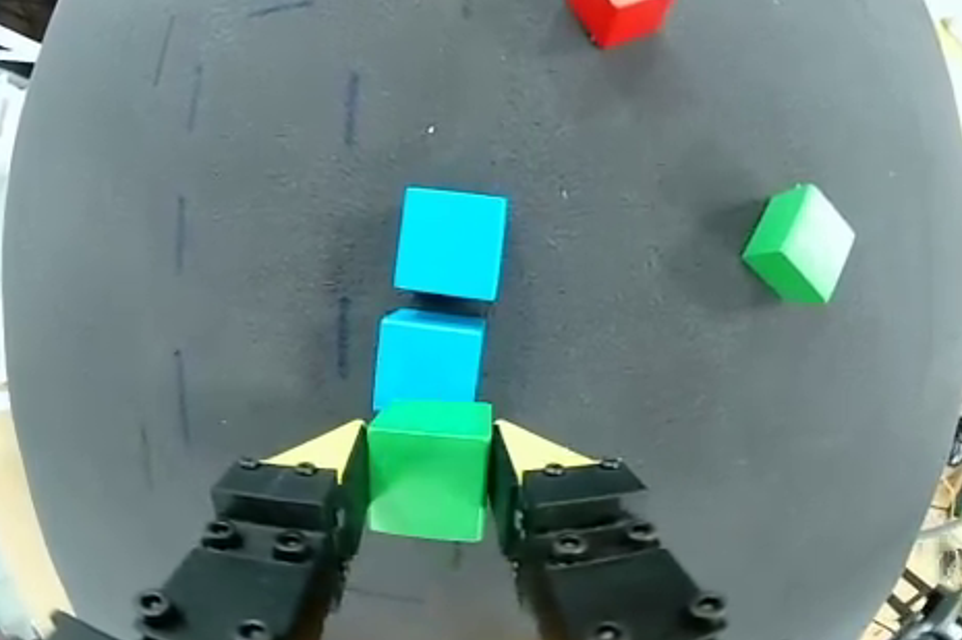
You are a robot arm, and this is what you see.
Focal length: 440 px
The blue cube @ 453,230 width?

For the blue cube @ 453,230, the width is 2.9 centimeters.

